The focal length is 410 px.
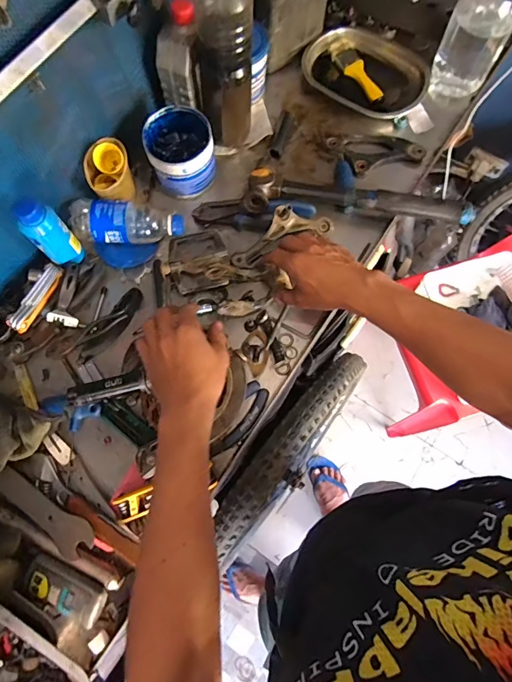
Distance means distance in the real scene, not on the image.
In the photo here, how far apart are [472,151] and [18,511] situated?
147.6 centimetres

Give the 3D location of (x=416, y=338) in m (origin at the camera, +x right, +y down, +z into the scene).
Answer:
(0.175, -0.003, 0.447)

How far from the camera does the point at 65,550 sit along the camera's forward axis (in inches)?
20.16

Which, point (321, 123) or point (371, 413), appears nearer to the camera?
point (321, 123)

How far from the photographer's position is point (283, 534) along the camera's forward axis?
1.290m

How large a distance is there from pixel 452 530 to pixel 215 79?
2.071 ft

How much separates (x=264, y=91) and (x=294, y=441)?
0.624 metres

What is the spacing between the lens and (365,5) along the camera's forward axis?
2.462 ft

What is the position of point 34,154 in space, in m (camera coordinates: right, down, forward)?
(-0.286, -0.242, 0.531)

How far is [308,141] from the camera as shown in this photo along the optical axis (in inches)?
27.95

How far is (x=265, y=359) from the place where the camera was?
599mm

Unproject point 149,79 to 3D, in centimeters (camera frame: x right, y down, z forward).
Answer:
(-16.1, -39.6, 62.2)

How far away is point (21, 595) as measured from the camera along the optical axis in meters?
0.492

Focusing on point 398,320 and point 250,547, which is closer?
point 398,320

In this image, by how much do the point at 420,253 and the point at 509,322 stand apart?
1.522ft

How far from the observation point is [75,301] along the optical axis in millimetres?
614

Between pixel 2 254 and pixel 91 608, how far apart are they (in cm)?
47.6

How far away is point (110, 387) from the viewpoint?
54.2 centimetres

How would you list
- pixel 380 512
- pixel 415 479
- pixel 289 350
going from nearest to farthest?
1. pixel 380 512
2. pixel 289 350
3. pixel 415 479

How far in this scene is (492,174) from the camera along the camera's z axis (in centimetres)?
129.6

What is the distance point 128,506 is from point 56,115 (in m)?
0.511

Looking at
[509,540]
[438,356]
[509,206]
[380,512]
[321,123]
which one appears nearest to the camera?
[509,540]

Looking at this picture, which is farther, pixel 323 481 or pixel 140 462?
pixel 323 481
